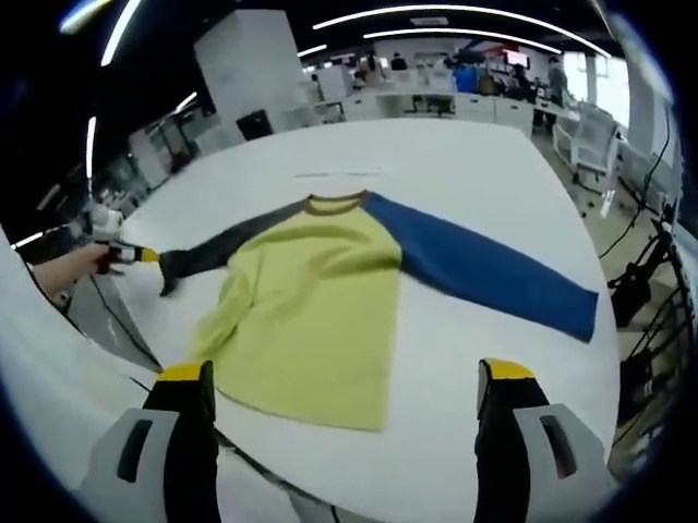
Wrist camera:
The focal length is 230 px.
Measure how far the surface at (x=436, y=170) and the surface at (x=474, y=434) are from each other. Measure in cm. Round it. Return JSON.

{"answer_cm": 51}

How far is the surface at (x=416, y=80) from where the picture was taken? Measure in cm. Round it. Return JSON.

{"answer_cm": 164}

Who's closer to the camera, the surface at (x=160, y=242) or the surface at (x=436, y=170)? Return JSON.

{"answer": "surface at (x=436, y=170)"}

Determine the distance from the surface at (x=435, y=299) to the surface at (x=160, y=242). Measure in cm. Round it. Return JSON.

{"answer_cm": 81}

